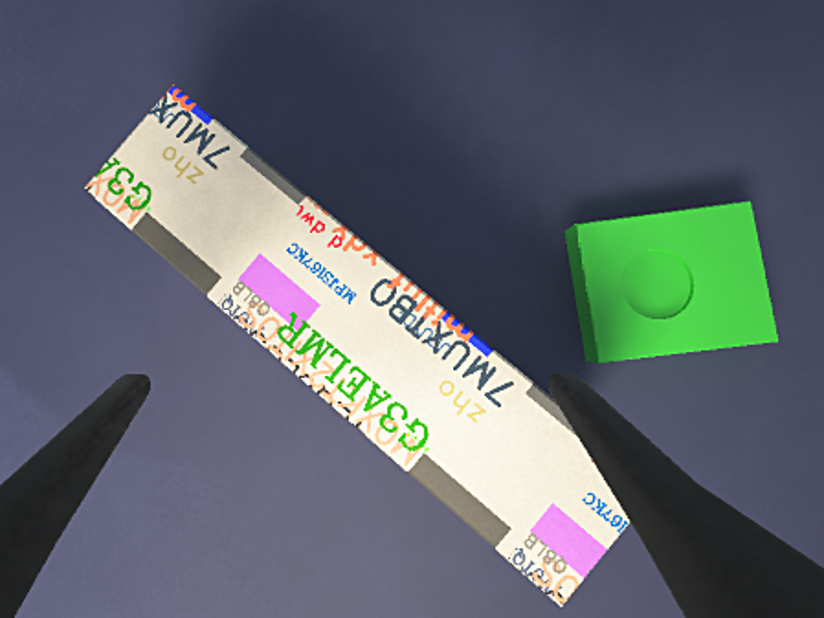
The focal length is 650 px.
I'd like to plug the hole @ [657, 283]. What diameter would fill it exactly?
2.7 centimetres.
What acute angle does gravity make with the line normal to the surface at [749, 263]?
0 deg.
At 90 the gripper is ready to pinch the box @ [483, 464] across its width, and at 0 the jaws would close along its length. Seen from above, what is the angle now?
40 deg.
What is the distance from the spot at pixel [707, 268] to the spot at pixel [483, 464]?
13.2 centimetres.
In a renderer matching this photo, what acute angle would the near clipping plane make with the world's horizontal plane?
2 deg.
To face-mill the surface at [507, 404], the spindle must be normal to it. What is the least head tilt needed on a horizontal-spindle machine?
90 deg.
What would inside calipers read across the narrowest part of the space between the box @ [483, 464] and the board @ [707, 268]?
2.6 centimetres.
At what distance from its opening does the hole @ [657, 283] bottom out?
0.4 centimetres.
